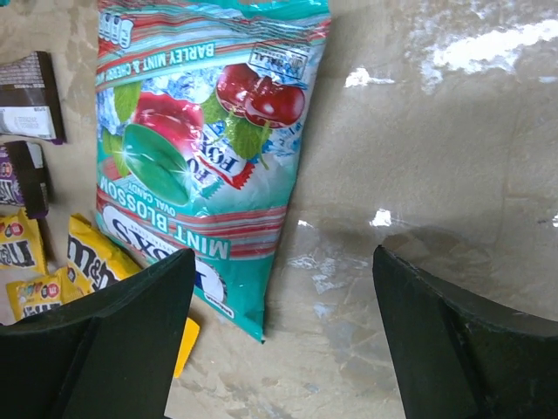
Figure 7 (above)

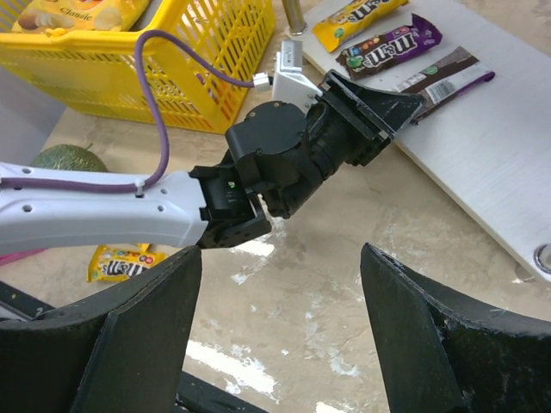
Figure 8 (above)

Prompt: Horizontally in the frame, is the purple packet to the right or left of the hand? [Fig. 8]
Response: Right.

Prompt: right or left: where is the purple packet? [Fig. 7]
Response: Left.

